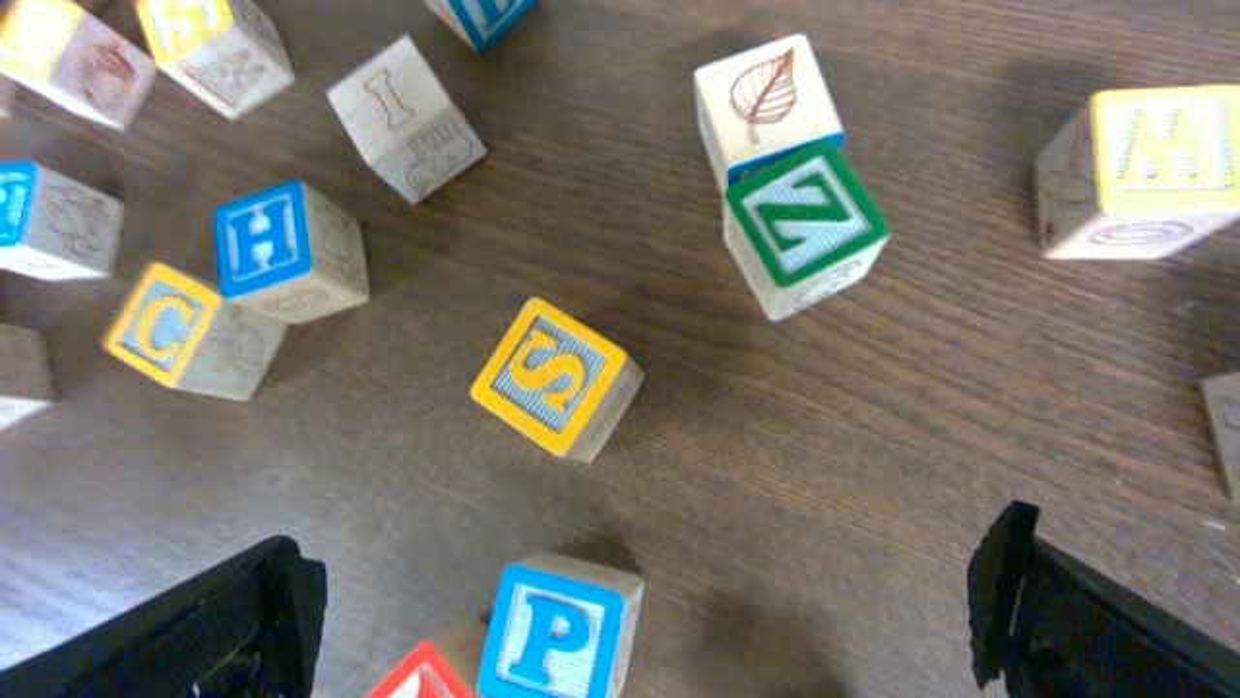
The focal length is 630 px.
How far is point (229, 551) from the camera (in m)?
0.198
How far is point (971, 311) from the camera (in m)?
0.173
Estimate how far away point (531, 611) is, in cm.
14.7
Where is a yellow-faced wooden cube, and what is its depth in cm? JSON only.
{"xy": [1138, 192], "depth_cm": 14.1}
